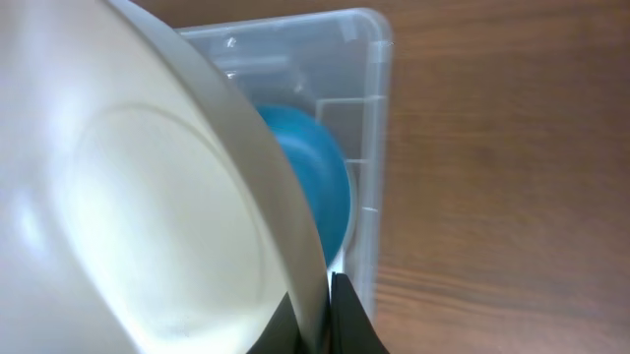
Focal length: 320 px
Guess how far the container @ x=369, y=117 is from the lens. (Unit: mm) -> about 362 mm
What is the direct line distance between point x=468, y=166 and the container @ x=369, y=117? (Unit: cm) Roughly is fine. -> about 12 cm
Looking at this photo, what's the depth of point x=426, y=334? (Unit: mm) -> about 310 mm
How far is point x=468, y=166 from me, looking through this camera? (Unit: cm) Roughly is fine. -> about 33 cm
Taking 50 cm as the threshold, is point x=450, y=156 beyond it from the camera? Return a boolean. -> false
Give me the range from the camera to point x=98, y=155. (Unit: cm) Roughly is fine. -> about 14 cm
